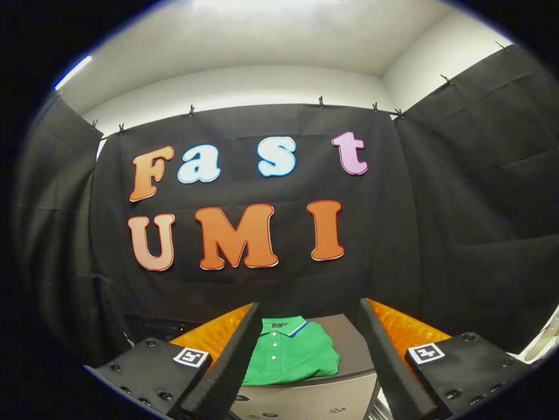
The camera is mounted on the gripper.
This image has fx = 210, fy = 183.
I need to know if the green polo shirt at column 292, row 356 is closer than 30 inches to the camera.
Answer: yes
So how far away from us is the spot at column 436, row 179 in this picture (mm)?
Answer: 948 millimetres
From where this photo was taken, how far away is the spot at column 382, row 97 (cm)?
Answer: 175.8 centimetres
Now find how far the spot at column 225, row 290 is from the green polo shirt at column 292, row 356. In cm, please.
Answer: 63.6 centimetres
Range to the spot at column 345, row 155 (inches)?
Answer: 44.9 inches
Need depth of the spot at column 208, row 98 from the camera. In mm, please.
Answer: 1521 millimetres
